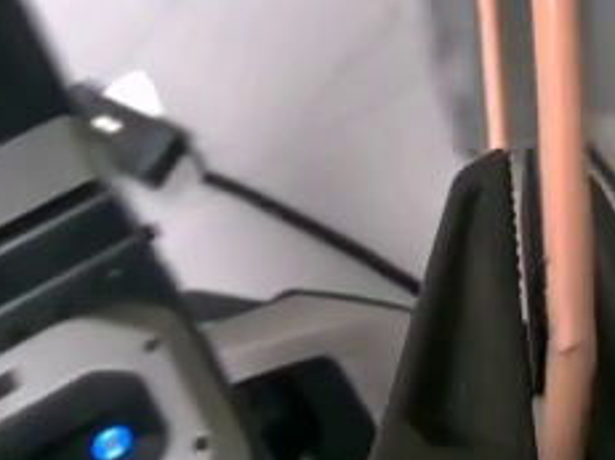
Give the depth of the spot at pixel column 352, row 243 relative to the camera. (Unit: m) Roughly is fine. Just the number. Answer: 1.25
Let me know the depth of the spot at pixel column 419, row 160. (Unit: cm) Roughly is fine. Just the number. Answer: 127
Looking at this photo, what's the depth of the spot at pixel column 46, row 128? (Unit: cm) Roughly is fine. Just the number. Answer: 53
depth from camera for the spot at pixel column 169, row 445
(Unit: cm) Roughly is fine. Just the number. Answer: 45
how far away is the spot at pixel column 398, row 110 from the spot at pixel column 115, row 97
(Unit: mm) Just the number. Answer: 461
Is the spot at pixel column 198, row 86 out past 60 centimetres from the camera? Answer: Yes
